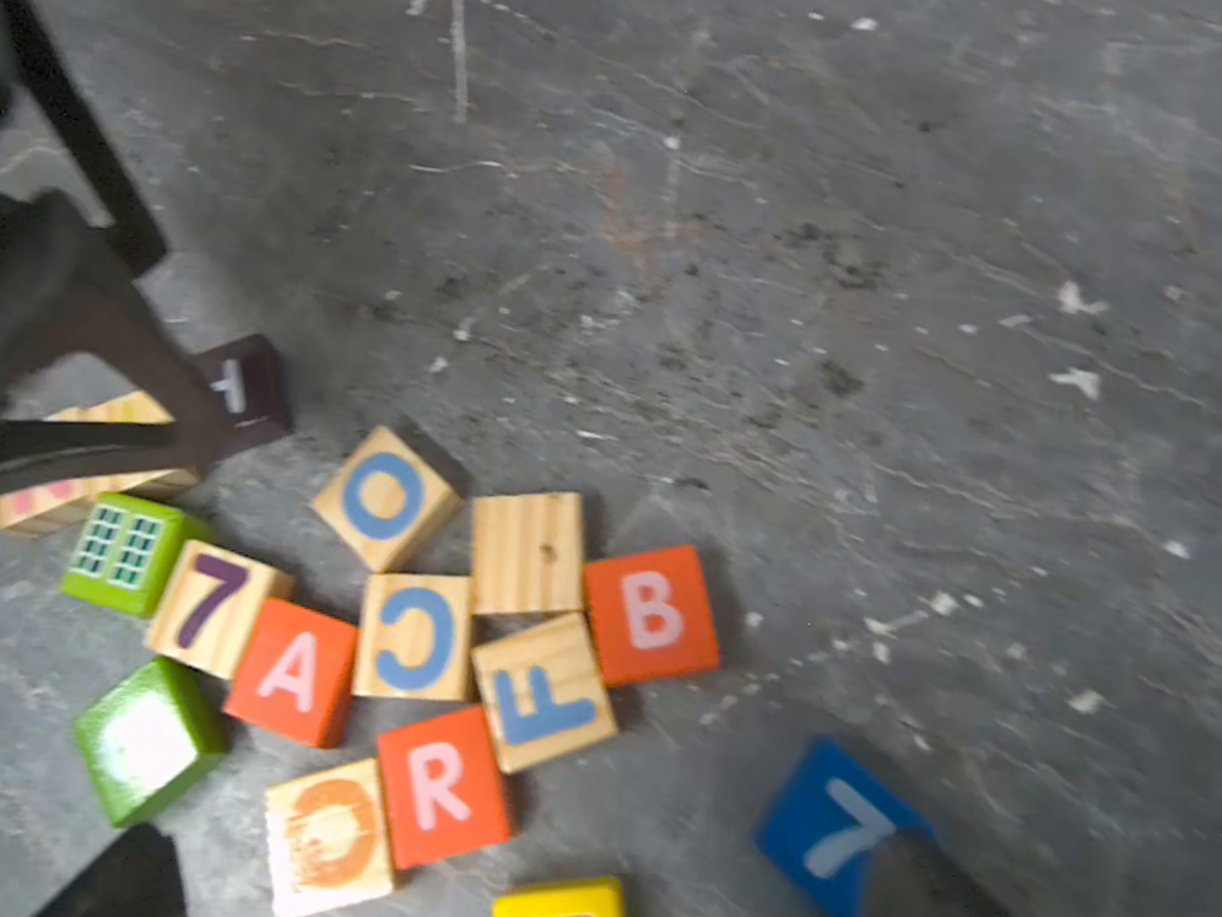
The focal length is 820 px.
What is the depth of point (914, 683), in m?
0.21
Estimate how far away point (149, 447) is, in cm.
18.6
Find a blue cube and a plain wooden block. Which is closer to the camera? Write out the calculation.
Blue cube: pixel (836, 813), depth ≈ 18.8 cm
Plain wooden block: pixel (524, 527), depth ≈ 22.5 cm
Comparison: 18.8 < 22.5
Closer: blue cube
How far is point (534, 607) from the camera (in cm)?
21.7
